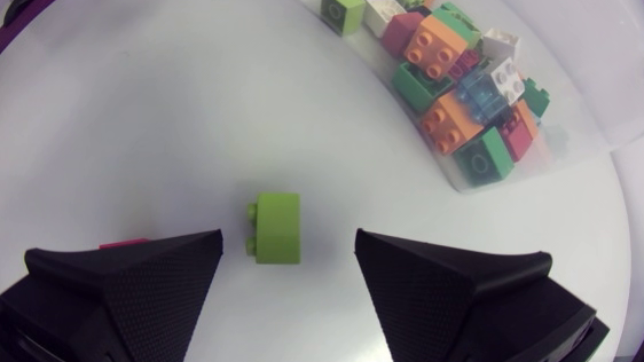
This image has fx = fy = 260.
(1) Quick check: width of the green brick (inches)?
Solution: 0.8
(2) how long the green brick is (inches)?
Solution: 1.2
